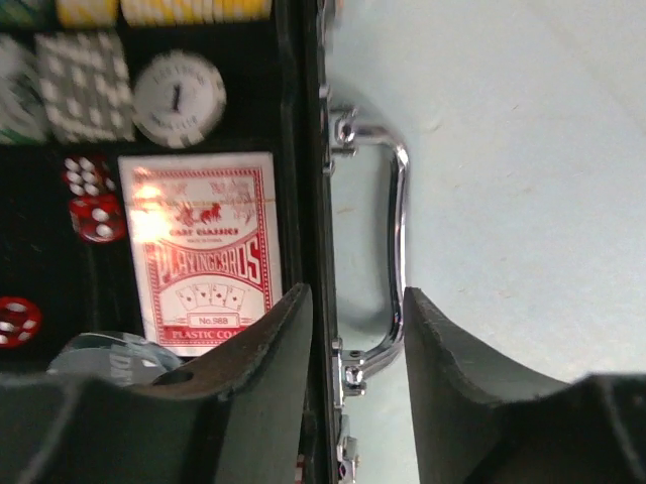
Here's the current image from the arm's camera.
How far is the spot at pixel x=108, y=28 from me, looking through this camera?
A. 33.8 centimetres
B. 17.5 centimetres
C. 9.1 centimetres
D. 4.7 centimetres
B. 17.5 centimetres
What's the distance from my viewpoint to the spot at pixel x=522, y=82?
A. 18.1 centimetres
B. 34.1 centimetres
A. 18.1 centimetres
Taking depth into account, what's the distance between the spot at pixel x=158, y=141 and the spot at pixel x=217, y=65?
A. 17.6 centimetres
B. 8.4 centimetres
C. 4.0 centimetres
C. 4.0 centimetres
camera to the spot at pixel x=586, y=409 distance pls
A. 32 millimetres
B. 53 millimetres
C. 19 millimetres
A. 32 millimetres
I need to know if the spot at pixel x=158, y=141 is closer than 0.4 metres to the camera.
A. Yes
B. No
A. Yes
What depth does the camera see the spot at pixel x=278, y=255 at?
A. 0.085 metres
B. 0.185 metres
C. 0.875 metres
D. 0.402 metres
B. 0.185 metres
